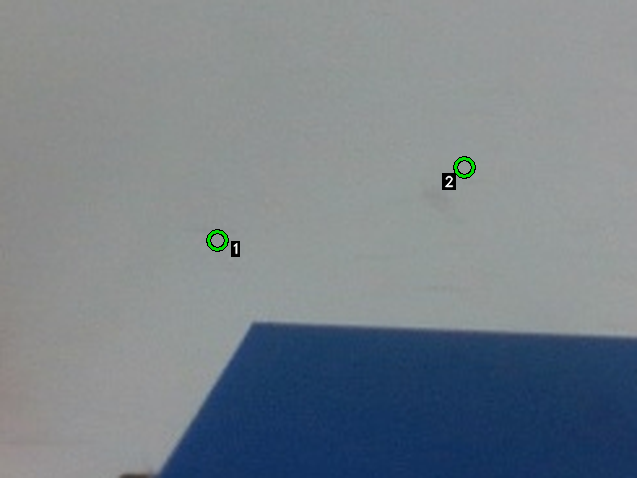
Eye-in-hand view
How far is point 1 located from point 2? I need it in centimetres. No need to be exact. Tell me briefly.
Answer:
Somewhere around 6 cm.
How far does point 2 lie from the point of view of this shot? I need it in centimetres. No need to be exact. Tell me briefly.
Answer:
About 29 cm.
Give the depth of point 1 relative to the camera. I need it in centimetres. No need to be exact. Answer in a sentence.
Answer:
It's roughly 29 cm from the lens.
